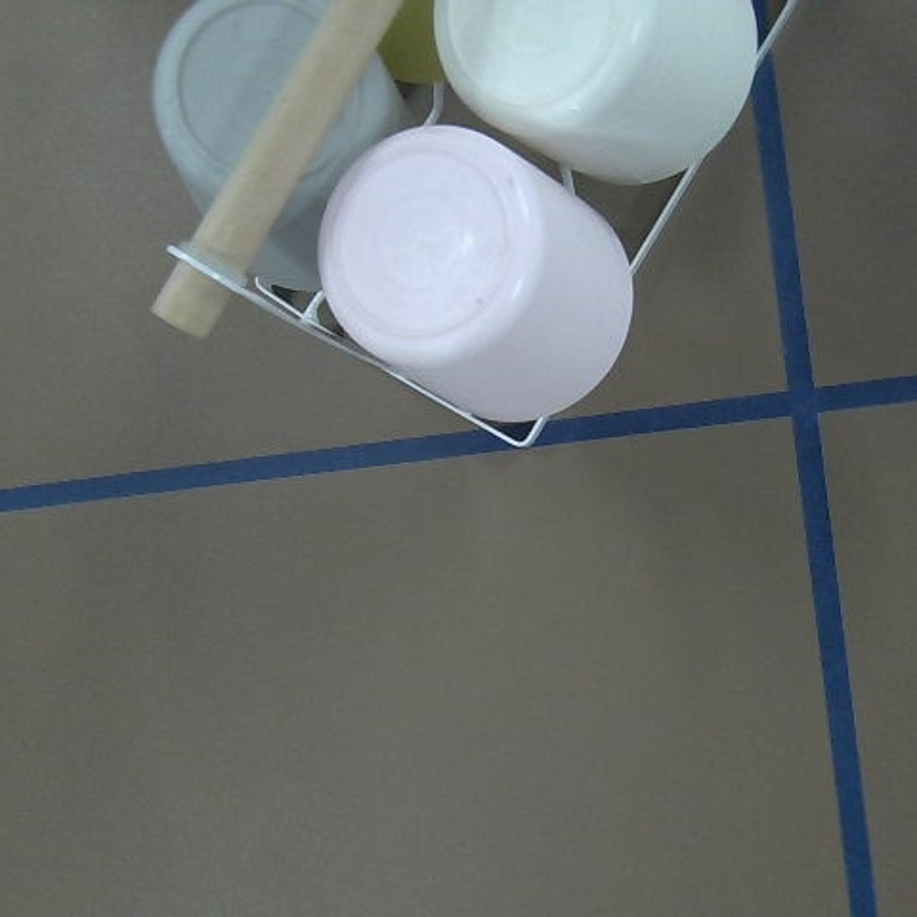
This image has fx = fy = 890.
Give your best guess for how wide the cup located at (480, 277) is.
2.3 inches

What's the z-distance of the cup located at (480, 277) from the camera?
Roughly 8.2 inches from the viewpoint.

